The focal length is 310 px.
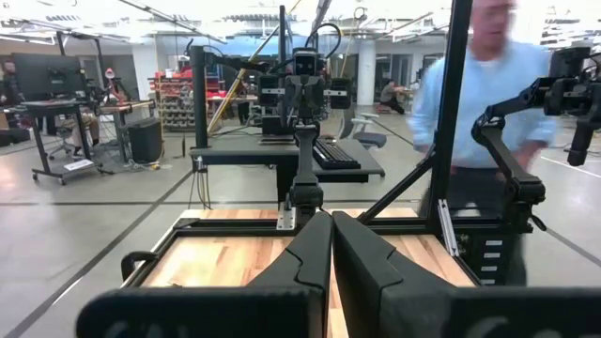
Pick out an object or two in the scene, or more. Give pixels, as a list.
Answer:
- person [487, 100]

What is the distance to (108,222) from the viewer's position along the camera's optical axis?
7.786ft

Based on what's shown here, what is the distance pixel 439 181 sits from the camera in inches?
28.71

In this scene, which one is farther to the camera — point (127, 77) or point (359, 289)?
point (127, 77)

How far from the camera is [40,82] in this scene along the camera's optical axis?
133.41 inches

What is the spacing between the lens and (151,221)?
2398mm

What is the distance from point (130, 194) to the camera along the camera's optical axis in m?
2.852

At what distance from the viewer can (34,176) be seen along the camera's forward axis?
10.682ft

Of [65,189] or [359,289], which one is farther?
[65,189]

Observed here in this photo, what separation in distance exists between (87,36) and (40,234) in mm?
2975

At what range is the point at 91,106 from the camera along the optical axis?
12.335ft

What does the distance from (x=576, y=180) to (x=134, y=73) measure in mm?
5607

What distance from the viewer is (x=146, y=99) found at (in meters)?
4.488

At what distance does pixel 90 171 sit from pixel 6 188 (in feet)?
2.345

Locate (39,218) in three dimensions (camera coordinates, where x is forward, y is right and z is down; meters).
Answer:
(2.464, -2.159, 0.378)

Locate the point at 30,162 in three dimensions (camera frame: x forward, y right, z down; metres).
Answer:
(3.687, -3.345, -0.114)

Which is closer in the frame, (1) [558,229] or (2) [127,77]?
(1) [558,229]

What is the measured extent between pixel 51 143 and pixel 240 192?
124.29 inches
